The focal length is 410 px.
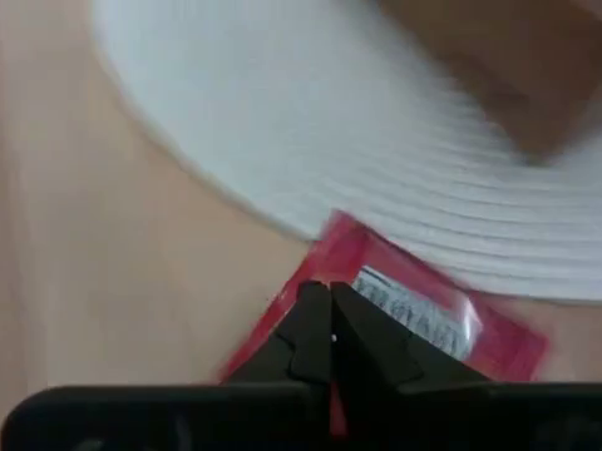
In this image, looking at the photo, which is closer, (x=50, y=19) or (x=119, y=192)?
(x=119, y=192)

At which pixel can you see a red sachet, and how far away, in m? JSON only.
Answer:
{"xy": [419, 308], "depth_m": 0.106}

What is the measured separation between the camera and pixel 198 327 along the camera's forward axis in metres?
0.111

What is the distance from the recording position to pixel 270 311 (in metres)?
0.111

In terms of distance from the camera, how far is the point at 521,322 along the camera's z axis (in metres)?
0.106

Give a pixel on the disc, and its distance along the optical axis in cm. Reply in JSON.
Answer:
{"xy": [301, 138], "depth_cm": 13.2}

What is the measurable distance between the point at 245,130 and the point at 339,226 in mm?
46

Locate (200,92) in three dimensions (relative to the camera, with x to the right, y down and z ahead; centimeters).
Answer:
(-3.6, -4.7, 14.3)

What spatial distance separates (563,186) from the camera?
0.120 m

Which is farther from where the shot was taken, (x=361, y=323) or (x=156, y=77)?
(x=156, y=77)

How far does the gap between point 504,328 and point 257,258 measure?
0.068 metres

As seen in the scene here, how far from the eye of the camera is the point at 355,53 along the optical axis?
0.145m

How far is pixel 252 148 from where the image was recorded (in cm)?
13.2

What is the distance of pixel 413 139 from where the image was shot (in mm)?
129

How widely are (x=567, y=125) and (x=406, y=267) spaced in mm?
69

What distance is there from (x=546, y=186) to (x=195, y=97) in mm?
116

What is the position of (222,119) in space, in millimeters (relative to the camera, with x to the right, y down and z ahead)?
(-27, -36, 137)

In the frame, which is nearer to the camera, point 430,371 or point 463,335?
point 430,371

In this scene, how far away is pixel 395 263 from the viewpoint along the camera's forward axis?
0.112 metres
